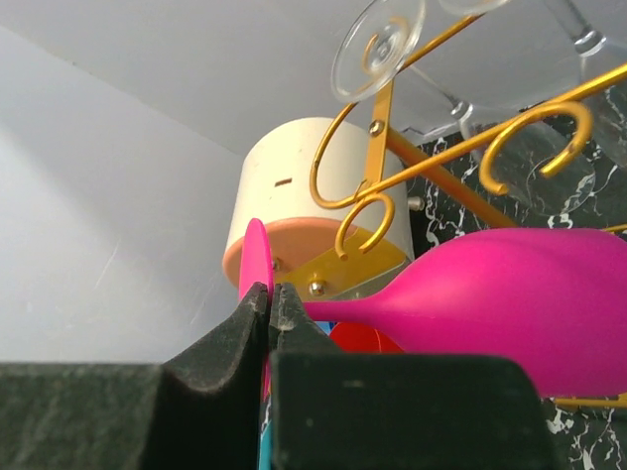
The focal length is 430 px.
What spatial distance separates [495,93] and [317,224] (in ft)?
1.079

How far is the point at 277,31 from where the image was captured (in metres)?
0.591

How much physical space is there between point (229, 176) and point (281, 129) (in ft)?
1.265

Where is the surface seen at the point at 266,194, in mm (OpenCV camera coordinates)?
(-56, -47, 503)

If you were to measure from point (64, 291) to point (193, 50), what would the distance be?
44.8 centimetres

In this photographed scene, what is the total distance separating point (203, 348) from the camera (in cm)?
8.6

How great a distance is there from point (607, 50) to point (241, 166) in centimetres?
77.2

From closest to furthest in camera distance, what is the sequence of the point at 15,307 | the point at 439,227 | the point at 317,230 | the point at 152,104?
the point at 317,230 → the point at 439,227 → the point at 15,307 → the point at 152,104

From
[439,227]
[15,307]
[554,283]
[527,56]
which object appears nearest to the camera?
[554,283]

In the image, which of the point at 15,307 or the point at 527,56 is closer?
the point at 527,56

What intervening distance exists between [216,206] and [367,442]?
88.2 centimetres

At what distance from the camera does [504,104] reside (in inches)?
23.73

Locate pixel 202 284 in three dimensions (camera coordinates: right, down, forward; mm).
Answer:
(-220, 97, 844)

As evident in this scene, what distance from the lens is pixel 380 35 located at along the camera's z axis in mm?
244

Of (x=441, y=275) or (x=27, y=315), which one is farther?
(x=27, y=315)

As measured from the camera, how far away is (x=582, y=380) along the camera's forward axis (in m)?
0.149

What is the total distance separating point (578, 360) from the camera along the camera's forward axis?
0.145m

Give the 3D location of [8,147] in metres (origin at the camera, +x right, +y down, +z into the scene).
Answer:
(-0.500, -0.144, 0.677)

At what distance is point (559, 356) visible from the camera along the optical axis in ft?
0.474

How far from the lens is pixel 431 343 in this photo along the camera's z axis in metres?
0.151

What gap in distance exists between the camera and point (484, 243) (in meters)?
0.162

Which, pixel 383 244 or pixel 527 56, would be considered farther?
pixel 527 56

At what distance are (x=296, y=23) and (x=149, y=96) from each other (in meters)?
0.366
